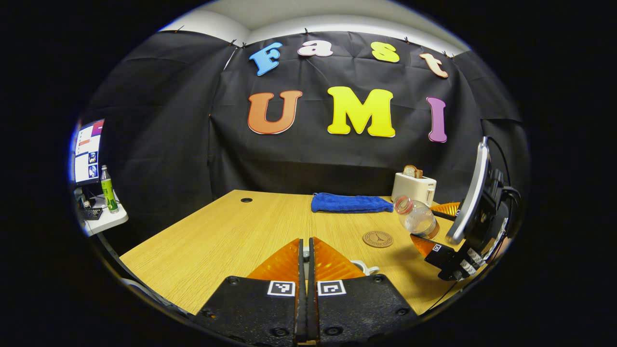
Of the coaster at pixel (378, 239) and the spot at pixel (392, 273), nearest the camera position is the spot at pixel (392, 273).
